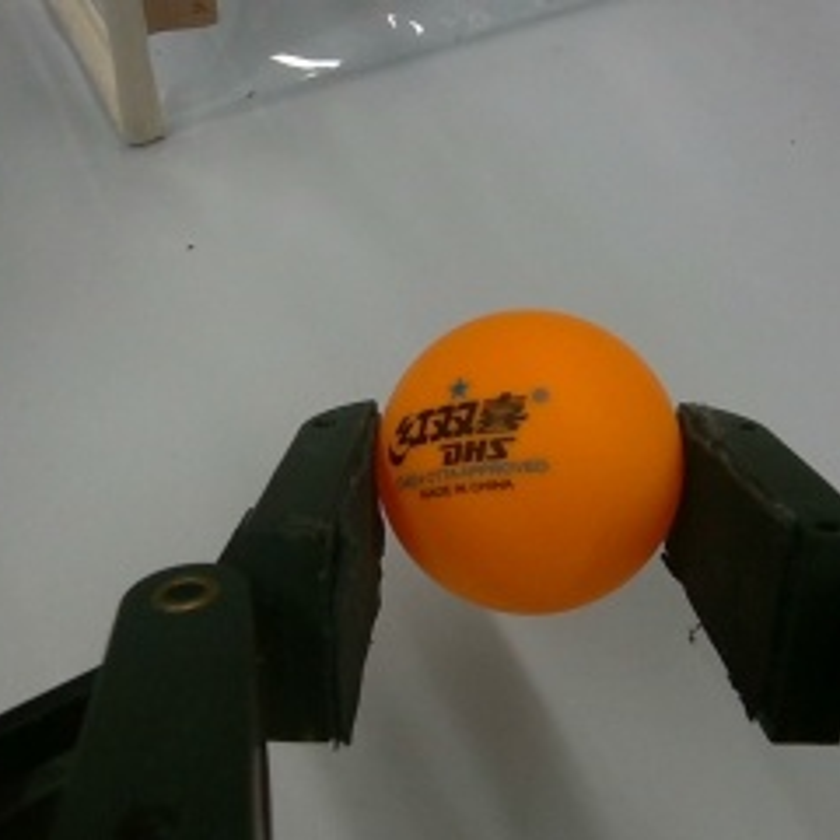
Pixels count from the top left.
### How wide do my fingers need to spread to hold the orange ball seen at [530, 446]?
approximately 31 mm

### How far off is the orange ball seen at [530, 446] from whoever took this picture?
approximately 69 mm

